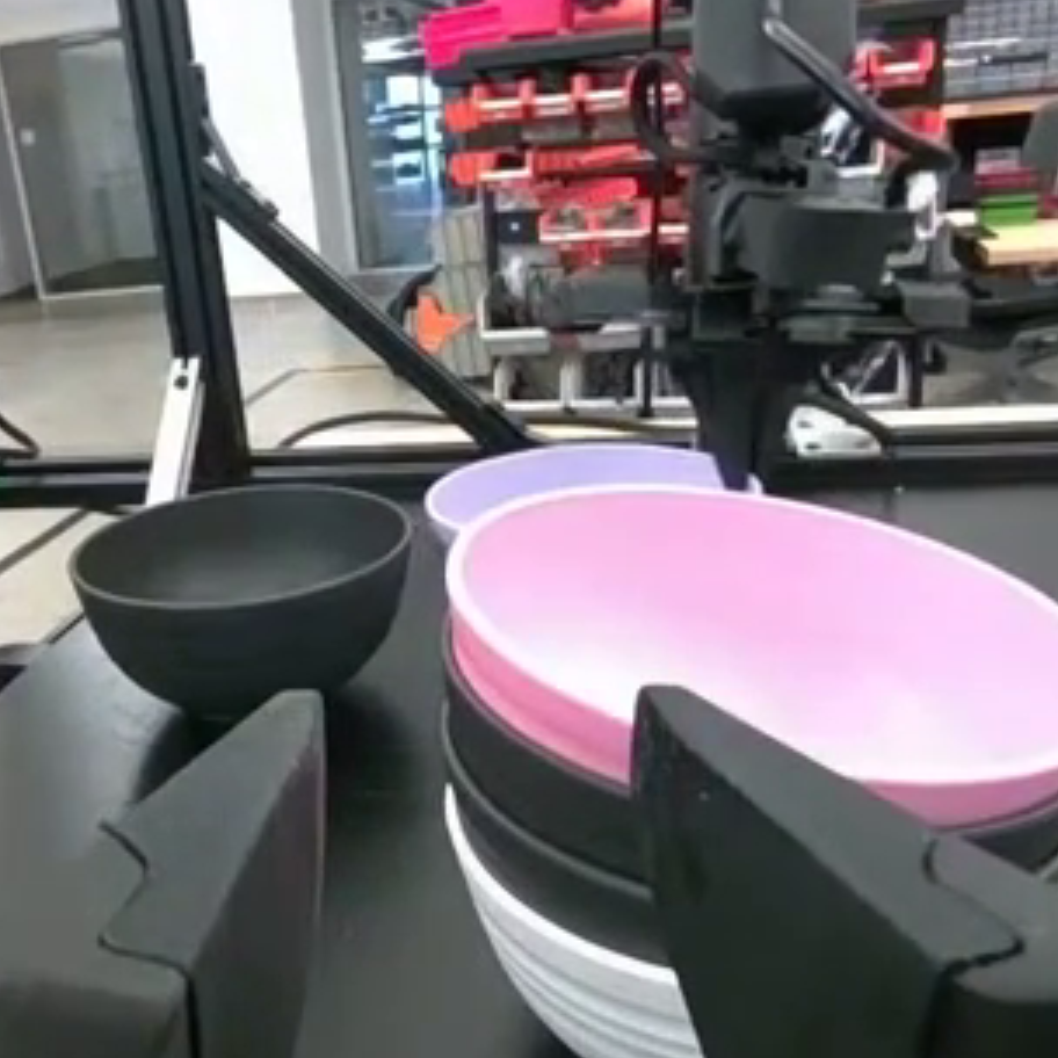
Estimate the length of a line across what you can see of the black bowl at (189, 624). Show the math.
Physical span ≈ 12.5 cm
Edges: (100, 634), (404, 558)
Span in pixels = sqrt((404 - 100)^2 + (634 - 558)^2) = 313 px
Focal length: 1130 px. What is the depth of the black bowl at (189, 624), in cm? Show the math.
Distance from the camera = focal length * physical span / span in pixels = 1130 * 12.5 / 313 = 45.1 cm
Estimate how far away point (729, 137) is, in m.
0.47
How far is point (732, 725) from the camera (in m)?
0.09
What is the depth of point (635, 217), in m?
2.35
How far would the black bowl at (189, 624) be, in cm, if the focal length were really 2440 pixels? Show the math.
Distance from the camera = focal length * physical span / span in pixels = 2440 * 12.5 / 313 = 97.4 cm
